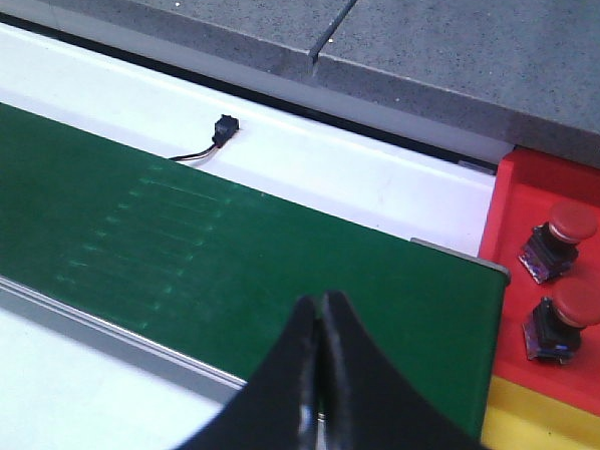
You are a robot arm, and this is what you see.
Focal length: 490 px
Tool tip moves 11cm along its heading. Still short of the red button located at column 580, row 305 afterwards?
Yes

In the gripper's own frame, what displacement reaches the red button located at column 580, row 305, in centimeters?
right by 17.9, down by 12.2, forward by 20.4

